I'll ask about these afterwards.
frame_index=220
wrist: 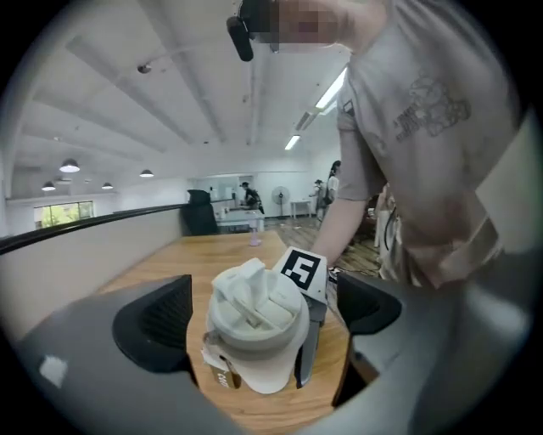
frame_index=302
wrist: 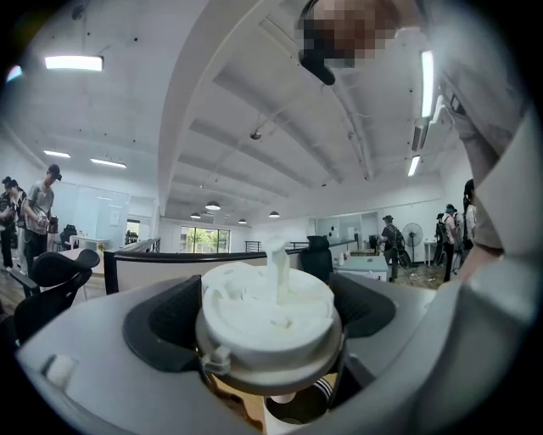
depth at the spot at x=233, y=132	2.9 m.
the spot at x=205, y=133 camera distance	2.7 m.
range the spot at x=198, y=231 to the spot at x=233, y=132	5.4 m.
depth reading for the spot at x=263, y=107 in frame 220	2.7 m.
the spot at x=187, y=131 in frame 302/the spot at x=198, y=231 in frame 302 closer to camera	The spot at x=187, y=131 in frame 302.
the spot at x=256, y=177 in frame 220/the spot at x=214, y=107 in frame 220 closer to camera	The spot at x=214, y=107 in frame 220.
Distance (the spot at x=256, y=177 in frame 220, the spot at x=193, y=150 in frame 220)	3.1 m.
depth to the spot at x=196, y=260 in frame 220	0.7 m.
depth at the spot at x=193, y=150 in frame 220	4.7 m.
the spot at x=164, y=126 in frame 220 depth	2.7 m.
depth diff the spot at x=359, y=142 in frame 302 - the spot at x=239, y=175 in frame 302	-2.5 m.
